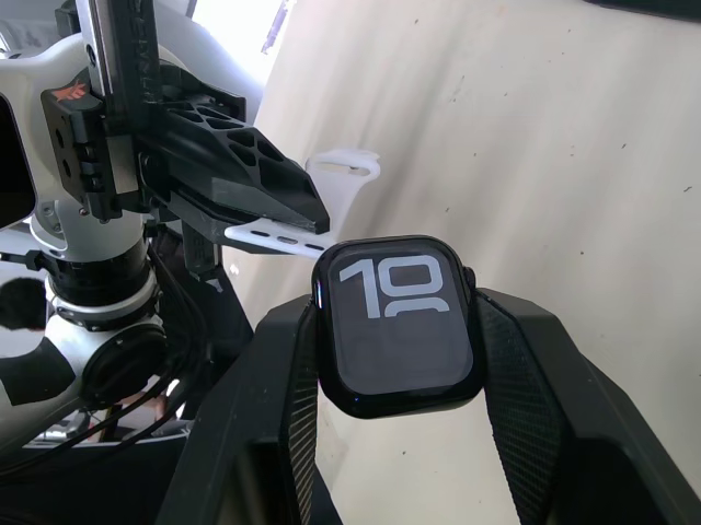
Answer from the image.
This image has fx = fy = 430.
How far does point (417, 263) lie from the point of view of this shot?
9.6 cm

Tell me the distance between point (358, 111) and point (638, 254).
25.2 cm

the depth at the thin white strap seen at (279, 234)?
10.5 cm

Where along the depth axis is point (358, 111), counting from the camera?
33.7 cm

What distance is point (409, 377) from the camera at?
8.8 cm

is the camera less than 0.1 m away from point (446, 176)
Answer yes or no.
no

